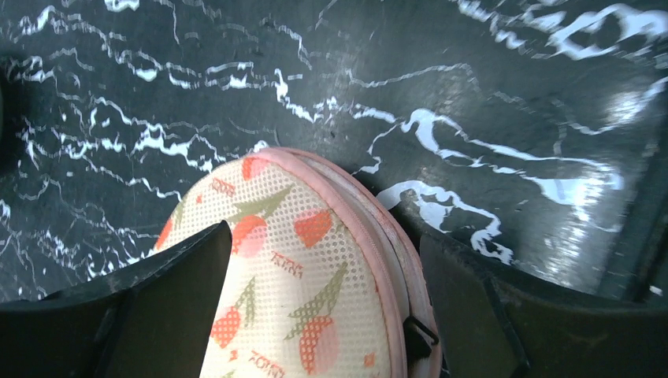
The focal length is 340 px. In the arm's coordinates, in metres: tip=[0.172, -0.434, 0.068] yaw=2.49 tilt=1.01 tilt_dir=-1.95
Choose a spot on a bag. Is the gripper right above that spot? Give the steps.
Bag: pixel (323, 313)
Spot straight below the gripper: (333, 234)
Gap right in the picture ≈ -0.004 m
Gap up in the picture ≈ -0.036 m
Picture right, in the arm's axes = (cos(yaw), sin(yaw)) = (cos(2.49), sin(2.49)) = (-0.795, 0.606)
Picture up, in the arm's axes = (-sin(yaw), cos(yaw)) = (-0.606, -0.795)
Move = gap right * picture right + gap up * picture up = -0.004 * (-0.795, 0.606) + (-0.036) * (-0.606, -0.795) = (0.025, 0.026) m
New position = tip + move = (0.172, -0.434) + (0.025, 0.026) = (0.197, -0.408) m
Length of the move = sqrt(0.025^2 + 0.026^2) = 0.036 m
Lined up (within 0.02 m)? 0.036 >= 0.02, so no
